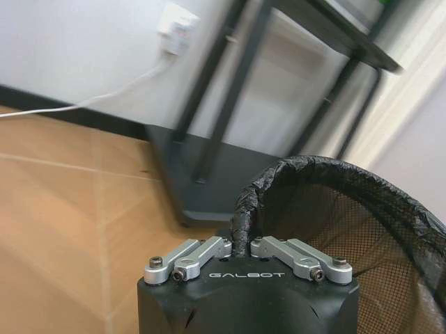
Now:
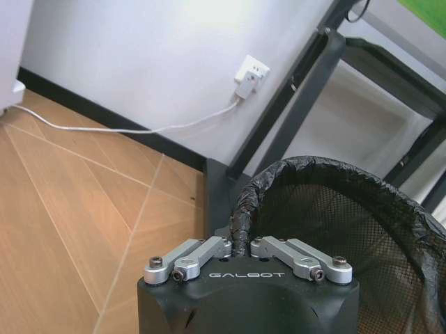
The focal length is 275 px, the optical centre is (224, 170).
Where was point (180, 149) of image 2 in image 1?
[113, 121]
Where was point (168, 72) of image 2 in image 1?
[78, 32]
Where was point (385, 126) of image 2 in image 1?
[308, 65]
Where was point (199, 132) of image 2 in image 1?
[131, 98]
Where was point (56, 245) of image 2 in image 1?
[23, 268]
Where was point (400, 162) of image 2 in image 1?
[325, 99]
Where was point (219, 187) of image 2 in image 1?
[170, 155]
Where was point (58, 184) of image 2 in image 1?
out of view
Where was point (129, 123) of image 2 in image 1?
[46, 100]
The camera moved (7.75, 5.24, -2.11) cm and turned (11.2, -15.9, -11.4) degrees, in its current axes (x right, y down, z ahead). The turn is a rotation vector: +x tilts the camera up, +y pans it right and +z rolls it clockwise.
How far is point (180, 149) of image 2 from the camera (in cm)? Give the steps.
In image 1: (113, 121)
Lens distortion: small
Corrected for the turn = (113, 121) rotated by (-11.2, 15.9, 11.4) degrees = (201, 165)
Parallax in x = 201 − 180 = 21 px
Pixels from centre = 201 − 224 = -23 px
Depth = (focal length × move right − pixels from centre × move ahead) ÷ parallax = (275 × 7.75 − (-23) × (-2.11)) ÷ 21 = (2131.25 − 48.53) ÷ 21 = 2082.72 ÷ 21 = 99.2 cm
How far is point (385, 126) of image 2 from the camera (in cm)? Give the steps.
In image 1: (308, 65)
Lens distortion: small
Corrected for the turn = (308, 65) rotated by (-11.2, 15.9, 11.4) degrees = (411, 140)
Parallax in x = 411 − 385 = 26 px
Pixels from centre = 411 − 224 = 187 px
Depth = (focal length × move right − pixels from centre × move ahead) ÷ parallax = (275 × 7.75 − 187 × (-2.11)) ÷ 26 = (2131.25 − (-394.57)) ÷ 26 = 2525.82 ÷ 26 = 97.1 cm
